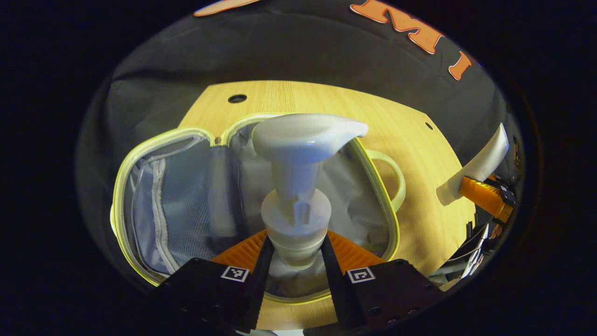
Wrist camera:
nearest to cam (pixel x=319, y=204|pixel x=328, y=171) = pixel x=319, y=204
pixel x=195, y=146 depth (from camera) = 8.2 inches
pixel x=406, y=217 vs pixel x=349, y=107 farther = pixel x=349, y=107
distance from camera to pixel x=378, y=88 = 19.3 inches
